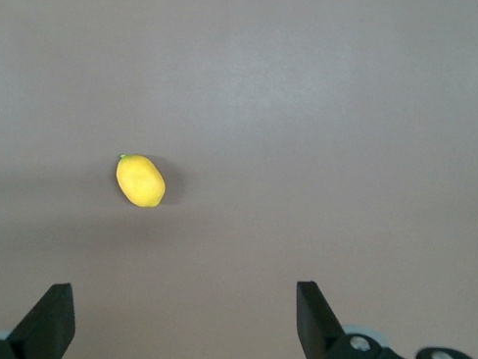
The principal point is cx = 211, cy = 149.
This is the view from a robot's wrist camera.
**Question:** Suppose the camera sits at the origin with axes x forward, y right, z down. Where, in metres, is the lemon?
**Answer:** (0.550, -0.102, 0.044)

